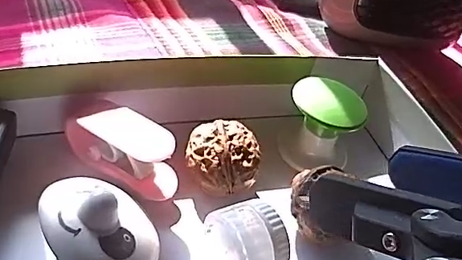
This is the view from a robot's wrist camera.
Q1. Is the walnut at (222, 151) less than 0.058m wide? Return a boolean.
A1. True

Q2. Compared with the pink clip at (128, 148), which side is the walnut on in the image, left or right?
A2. Right

